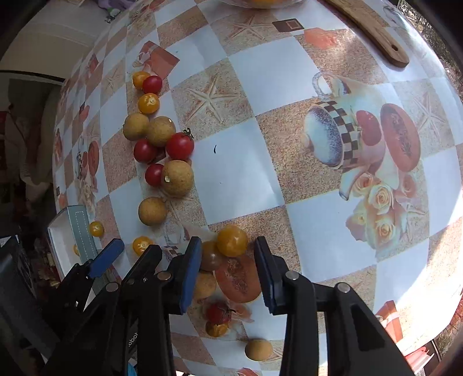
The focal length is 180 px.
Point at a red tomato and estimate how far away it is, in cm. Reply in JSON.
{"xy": [181, 145], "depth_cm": 12.4}
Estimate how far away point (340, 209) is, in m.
0.104
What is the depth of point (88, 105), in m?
0.206
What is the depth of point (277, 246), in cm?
12.3
